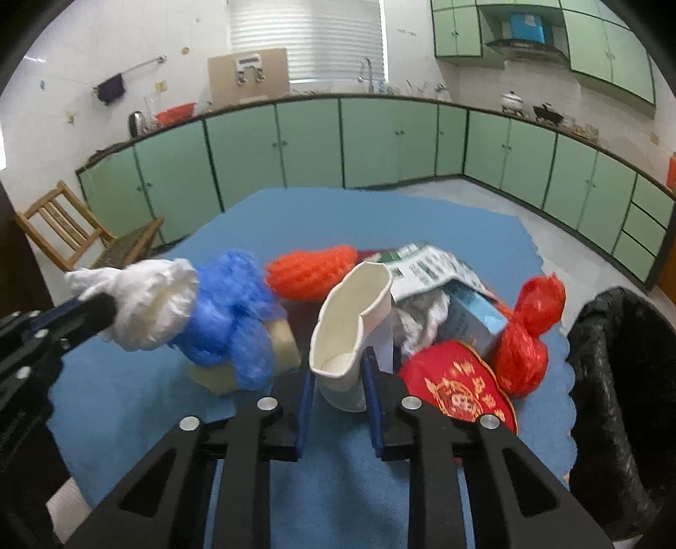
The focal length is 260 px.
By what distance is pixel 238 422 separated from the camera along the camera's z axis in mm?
67

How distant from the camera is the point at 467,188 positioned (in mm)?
2041

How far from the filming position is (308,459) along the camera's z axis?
0.140 m

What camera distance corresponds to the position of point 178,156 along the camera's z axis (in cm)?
115.5

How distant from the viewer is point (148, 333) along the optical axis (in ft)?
0.339

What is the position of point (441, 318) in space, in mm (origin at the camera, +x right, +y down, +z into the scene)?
(71, 21, 170)

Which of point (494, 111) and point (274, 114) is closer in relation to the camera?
point (274, 114)

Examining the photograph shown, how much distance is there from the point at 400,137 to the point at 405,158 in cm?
19.7

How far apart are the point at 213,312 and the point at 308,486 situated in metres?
0.123

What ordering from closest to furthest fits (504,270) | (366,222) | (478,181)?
(504,270) → (366,222) → (478,181)

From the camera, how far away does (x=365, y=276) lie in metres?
0.144

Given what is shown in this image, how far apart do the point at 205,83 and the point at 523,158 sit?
2.563m

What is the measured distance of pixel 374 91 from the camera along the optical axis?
6.096 ft

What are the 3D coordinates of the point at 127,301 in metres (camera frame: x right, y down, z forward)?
(-0.106, 0.007, 0.098)

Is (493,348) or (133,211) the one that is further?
(133,211)

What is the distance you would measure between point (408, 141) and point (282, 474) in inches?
85.76

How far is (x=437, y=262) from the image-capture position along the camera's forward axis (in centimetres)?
19.5
